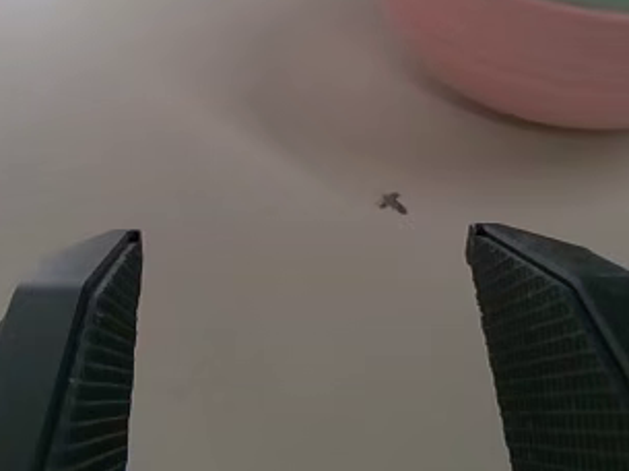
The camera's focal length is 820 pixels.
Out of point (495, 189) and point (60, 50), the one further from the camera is point (60, 50).
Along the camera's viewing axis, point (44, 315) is 0.072 m out.
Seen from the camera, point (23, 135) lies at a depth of 0.227 m.
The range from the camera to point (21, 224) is 0.201 m.
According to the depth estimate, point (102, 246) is 0.088 m from the camera.
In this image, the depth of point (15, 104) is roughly 0.238 m.
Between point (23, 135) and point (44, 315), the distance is 0.170 m.
